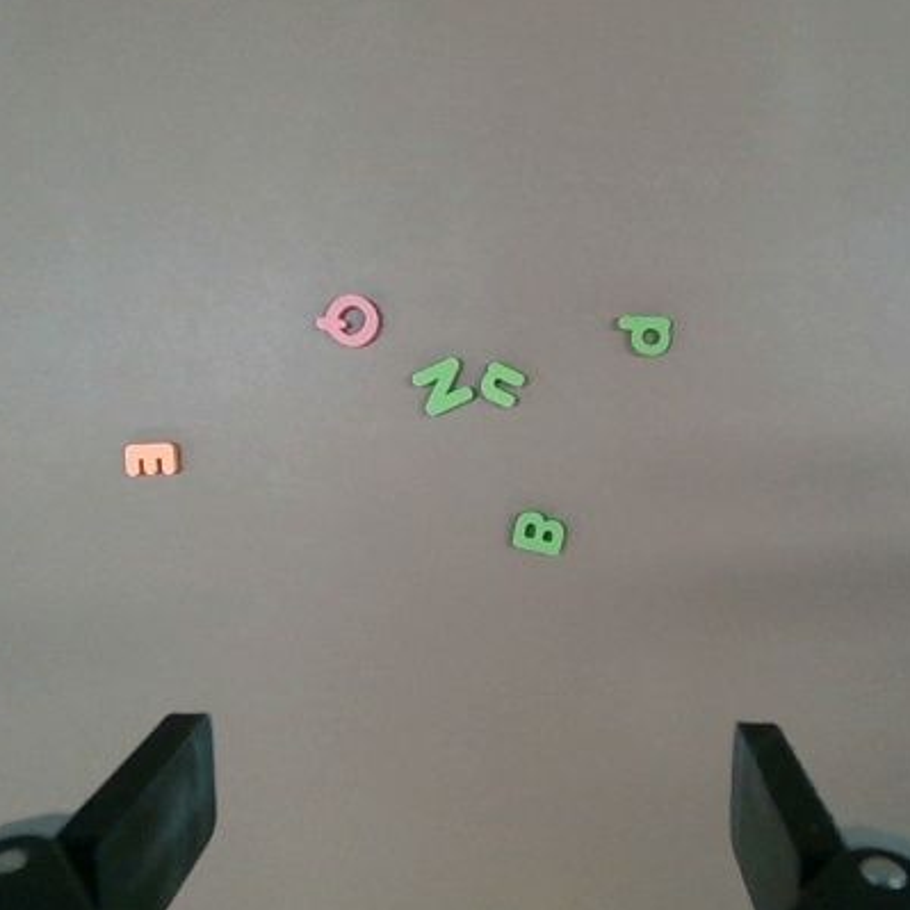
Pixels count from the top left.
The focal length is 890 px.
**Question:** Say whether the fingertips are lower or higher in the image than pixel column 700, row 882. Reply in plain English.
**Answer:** In the image, the fingertips appear higher than pixel column 700, row 882.

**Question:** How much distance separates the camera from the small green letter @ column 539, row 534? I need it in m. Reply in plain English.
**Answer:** The distance from the camera to the small green letter @ column 539, row 534 is 0.576 m.

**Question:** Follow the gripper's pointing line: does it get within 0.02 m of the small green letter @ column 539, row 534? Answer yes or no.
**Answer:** no

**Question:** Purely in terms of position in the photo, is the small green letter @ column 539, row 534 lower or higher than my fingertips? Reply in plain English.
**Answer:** The small green letter @ column 539, row 534 is higher in the photo.

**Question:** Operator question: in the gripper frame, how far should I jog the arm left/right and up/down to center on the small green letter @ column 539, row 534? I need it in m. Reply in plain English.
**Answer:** Aligning the claw with the small green letter @ column 539, row 534 in the gripper frame takes 0.016 m to the right and 0.041 m down.

